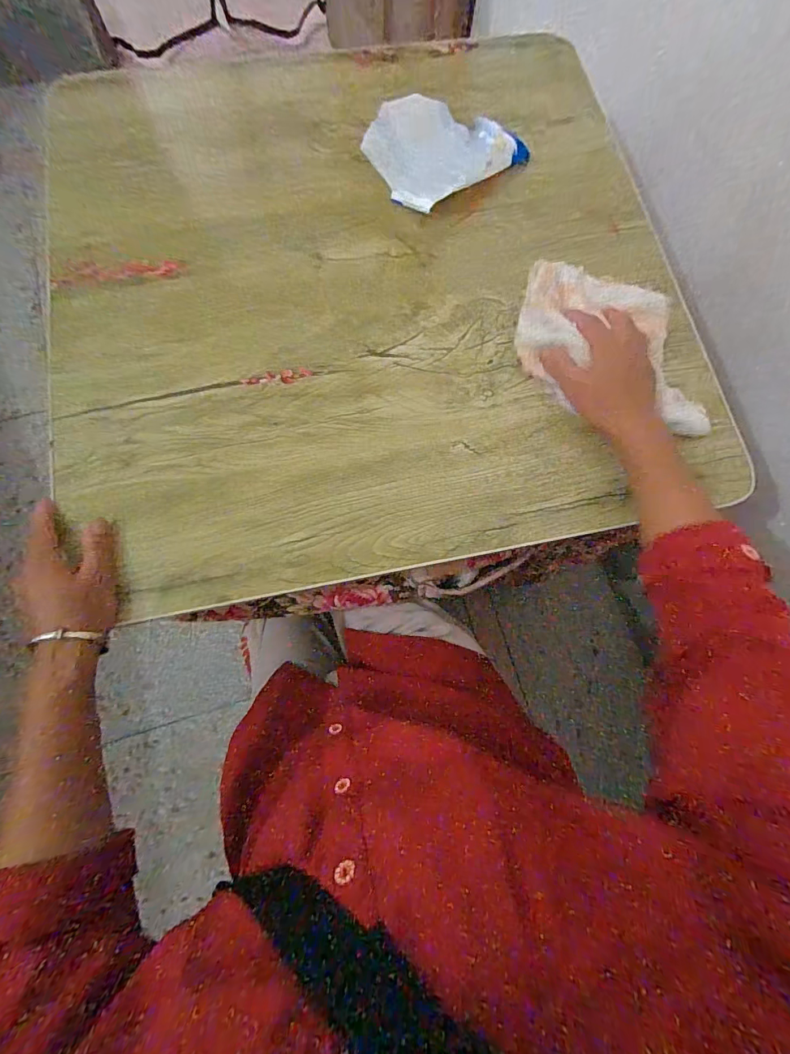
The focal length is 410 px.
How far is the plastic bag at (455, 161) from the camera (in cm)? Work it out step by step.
Endpoints: (391, 200), (515, 136)
Actual span ≈ 16.3 cm
Apparent span = sqrt((515 - 391)^2 + (200 - 136)^2) = 140 px
Depth = focal length * actual span / apparent span = 410 * 16.3 / 140 = 47.7 cm
